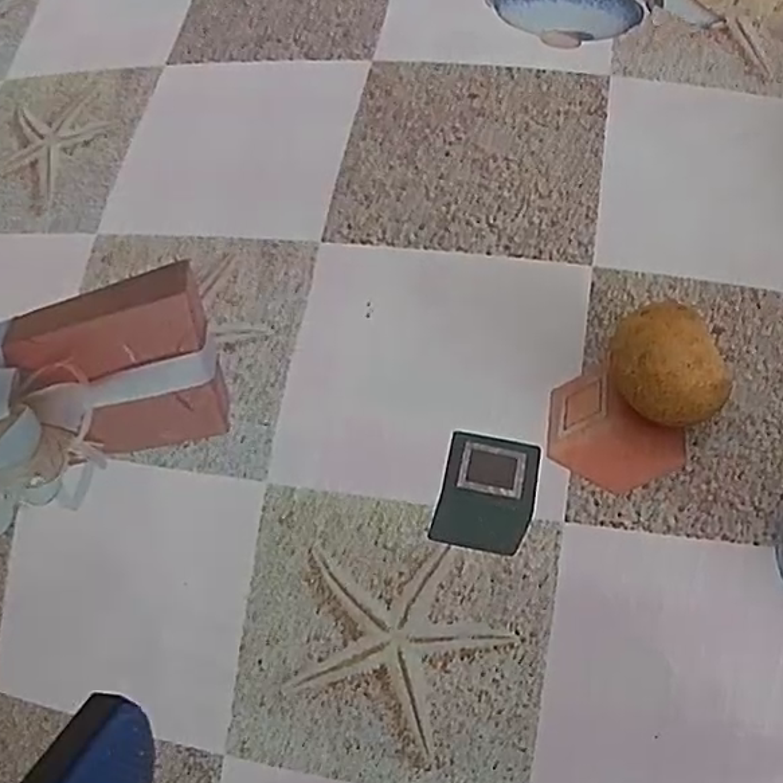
the small round brown fruit at (664,365) grip opening (cm): 2.2
the small round brown fruit at (664,365) z-depth (cm): 16.1
